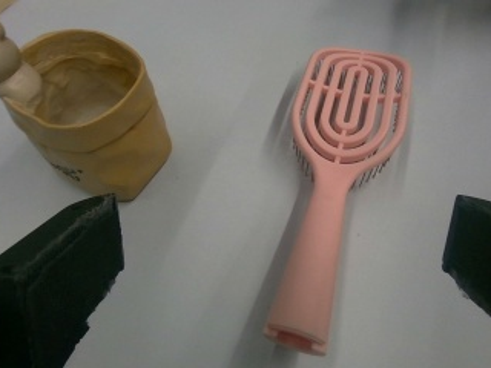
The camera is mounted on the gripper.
required jaw opening for the handle at [296, 327] (mm) = 26
straight-line distance the small tan paper-like pouch at [94, 126] to the handle at [296, 327] (mm) = 133
true length of the handle at [296, 327] (mm) = 93
lens-to-small tan paper-like pouch at [94, 126] distance (mm) = 158
the pink hairbrush at [352, 103] distance from lens (mm) = 229
the handle at [296, 327] z distance from camera (mm) = 149
